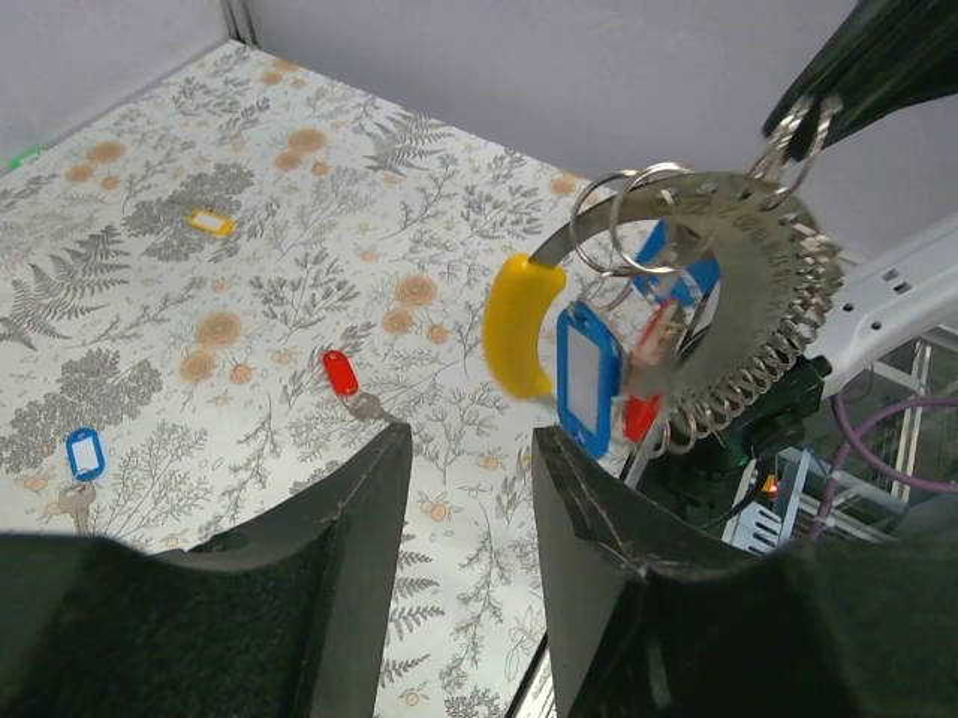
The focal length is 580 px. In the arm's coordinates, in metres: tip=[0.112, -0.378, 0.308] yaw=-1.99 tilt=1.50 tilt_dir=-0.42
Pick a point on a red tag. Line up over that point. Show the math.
Red tag: pixel (340, 374)
Where the gripper would land: (433, 649)
Gap right in the image ≈ -0.090 m
Gap up in the image ≈ 0.211 m
Image right, in the arm's axes = (cos(yaw), sin(yaw)) = (cos(-1.99), sin(-1.99)) = (-0.407, -0.913)
Image up, in the arm's axes = (-sin(yaw), cos(yaw)) = (0.913, -0.407)
Move = gap right × image right + gap up × image up = -0.090 × (-0.407, -0.913) + 0.211 × (0.913, -0.407) = (0.229, -0.004) m
New position = tip + move = (0.112, -0.378) + (0.229, -0.004) = (0.341, -0.382) m
Length of the move = √(0.229² + (-0.004)²) = 0.229 m
Lined up before the move (within 0.02 m)? 0.229 ≥ 0.02, so no
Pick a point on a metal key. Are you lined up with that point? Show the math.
Metal key: pixel (364, 404)
Where the gripper would land: (433, 649)
Gap right in the image ≈ -0.066 m
Gap up in the image ≈ 0.186 m
Image right, in the arm's axes = (cos(yaw), sin(yaw)) = (cos(-1.99), sin(-1.99)) = (-0.407, -0.913)
Image up, in the arm's axes = (-sin(yaw), cos(yaw)) = (0.913, -0.407)
Move = gap right × image right + gap up × image up = -0.066 × (-0.407, -0.913) + 0.186 × (0.913, -0.407) = (0.197, -0.015) m
New position = tip + move = (0.112, -0.378) + (0.197, -0.015) = (0.309, -0.393) m
Length of the move = √(0.197² + (-0.015)²) = 0.198 m
Lined up (within 0.02 m)? 0.198 ≥ 0.02, so no
